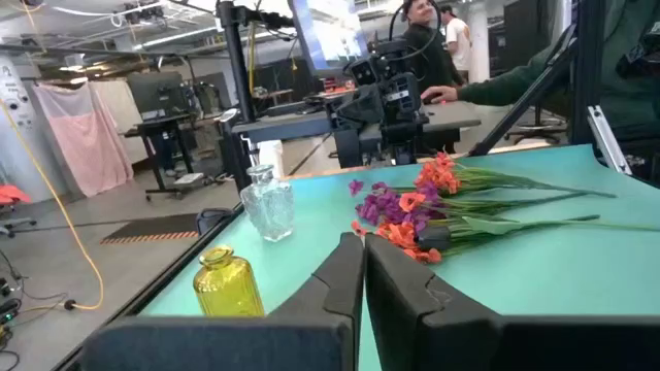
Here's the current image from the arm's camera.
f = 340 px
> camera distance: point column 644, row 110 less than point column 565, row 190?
No.
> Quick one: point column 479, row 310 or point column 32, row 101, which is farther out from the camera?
That's point column 32, row 101.
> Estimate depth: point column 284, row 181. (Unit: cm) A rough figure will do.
Looks like 58 cm.
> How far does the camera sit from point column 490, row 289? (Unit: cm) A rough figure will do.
36 cm, roughly.
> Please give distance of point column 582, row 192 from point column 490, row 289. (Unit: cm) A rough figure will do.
roughly 30 cm
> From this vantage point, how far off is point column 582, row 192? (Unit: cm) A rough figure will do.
It's about 53 cm away.
